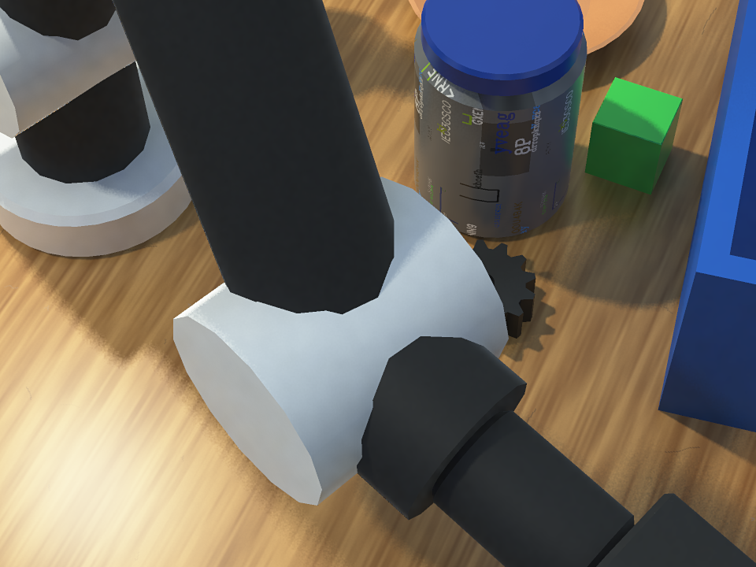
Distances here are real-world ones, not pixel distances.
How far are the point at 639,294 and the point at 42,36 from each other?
0.330m

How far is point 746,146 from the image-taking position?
26.47 inches

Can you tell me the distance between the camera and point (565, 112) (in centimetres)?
72.4

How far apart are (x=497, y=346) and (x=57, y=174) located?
291mm

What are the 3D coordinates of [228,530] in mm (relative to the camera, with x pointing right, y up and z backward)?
(-71, -118, -699)

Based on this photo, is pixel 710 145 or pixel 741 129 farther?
pixel 710 145

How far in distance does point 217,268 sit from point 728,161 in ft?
0.908

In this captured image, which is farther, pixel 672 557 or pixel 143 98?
pixel 143 98

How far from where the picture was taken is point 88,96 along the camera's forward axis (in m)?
0.728

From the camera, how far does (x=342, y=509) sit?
70.4cm

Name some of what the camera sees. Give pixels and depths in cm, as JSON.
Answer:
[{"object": "jar", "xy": [497, 110], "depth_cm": 70.3}]

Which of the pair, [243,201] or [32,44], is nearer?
[243,201]

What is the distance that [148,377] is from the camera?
2.456 ft

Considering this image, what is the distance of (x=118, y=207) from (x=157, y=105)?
24.3cm

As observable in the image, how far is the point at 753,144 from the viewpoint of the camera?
824 mm

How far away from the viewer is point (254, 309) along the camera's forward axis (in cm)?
55.7

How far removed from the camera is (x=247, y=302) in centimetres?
56.1

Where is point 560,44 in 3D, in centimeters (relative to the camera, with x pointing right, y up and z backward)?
(8.7, 11.4, -70.0)
